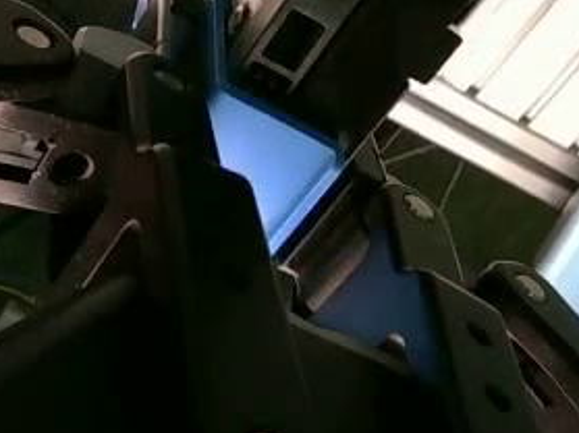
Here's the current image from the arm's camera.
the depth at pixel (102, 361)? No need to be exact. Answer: 8 centimeters
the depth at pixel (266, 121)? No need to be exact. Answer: 13 centimeters
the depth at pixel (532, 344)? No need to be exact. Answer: 12 centimeters
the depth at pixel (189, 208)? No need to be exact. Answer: 9 centimeters
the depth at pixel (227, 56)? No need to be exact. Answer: 14 centimeters
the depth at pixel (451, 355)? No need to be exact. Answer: 10 centimeters
